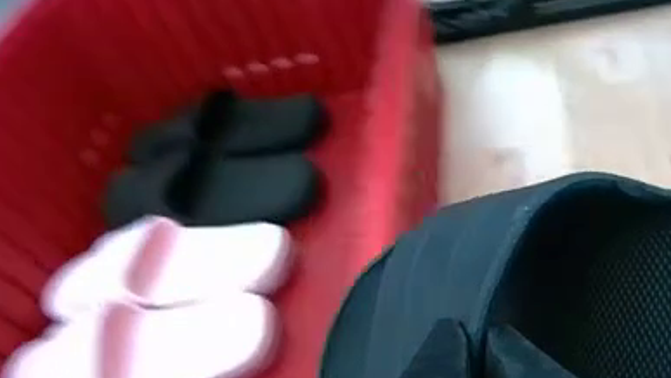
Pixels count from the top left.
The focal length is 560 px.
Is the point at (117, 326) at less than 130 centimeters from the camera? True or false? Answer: true
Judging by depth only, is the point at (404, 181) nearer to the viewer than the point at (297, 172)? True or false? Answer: true
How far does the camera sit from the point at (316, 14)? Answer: ~64.2 centimeters
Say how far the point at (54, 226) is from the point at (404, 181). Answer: ~46.1 centimeters
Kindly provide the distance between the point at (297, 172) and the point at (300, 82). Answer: ~15.0 centimeters
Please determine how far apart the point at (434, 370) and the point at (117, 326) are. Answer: ~49.3 centimeters
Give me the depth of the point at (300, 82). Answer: ~70.9 centimeters
